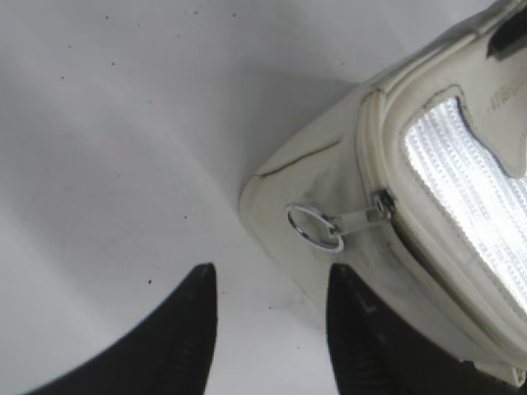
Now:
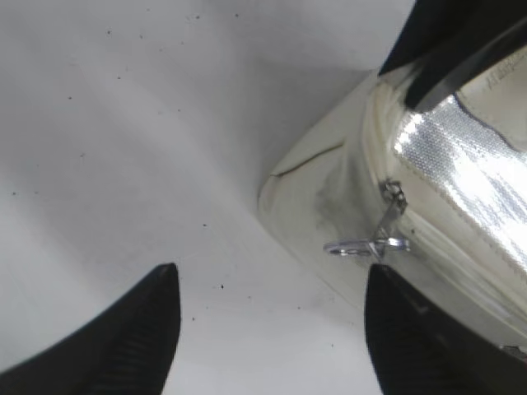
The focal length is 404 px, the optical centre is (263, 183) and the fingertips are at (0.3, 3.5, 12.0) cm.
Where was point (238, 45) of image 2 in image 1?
[233, 45]
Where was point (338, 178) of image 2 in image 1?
[326, 181]
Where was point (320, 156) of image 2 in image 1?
[305, 159]
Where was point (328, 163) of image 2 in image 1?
[317, 165]
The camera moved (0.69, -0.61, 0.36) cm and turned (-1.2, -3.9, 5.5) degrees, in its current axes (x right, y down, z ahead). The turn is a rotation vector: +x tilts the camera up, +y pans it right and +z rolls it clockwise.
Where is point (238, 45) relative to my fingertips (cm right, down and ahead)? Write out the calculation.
Same point in image 1: (233, 45)
Lens distortion: small
With the camera's turn undone = (233, 45) rotated by (1.2, 3.9, -5.5) degrees = (247, 38)
Parallax in x = 247 - 238 = 9 px, too small to triangulate
Depth ≈ 29.7 cm
Right of the camera = (x - centre x) × depth / focal length = (238 - 263) × 29.7 / 404 = -1.8 cm
Down from the camera = (y - centre y) × depth / focal length = (45 - 183) × 29.7 / 404 = -10.1 cm
Offset = (right, down, depth) - fingertips = (-1.8, -10.1, 29.7) - (0.3, 3.5, 12.0) = (-2.1, -13.6, 17.7) cm
Would closing now pinch that exact spot? no
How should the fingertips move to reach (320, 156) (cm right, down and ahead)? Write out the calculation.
Same point in image 1: (305, 159)
Lens distortion: small
With the camera's turn undone = (305, 159) rotated by (1.2, 3.9, -5.5) degrees = (330, 145)
Parallax in y = 145 - 156 = -11 px
Pixels from centre = 145 - 183 = -38 px
Depth = (focal length × move down - pixels from centre × move ahead) / parallax = (404 × (-0.61) - (-38) × 0.36) / (-11) = (-246.44 - (-13.68)) / (-11) = -232.76 / (-11) = 21.2 cm
Right of the camera = (x - centre x) × depth / focal length = (320 - 263) × 21.2 / 404 = 3.0 cm
Down from the camera = (y - centre y) × depth / focal length = (156 - 183) × 21.2 / 404 = -1.4 cm
Offset = (right, down, depth) - fingertips = (3.0, -1.4, 21.2) - (0.3, 3.5, 12.0) = (2.7, -4.9, 9.2) cm
Would closing now pinch that exact spot? no
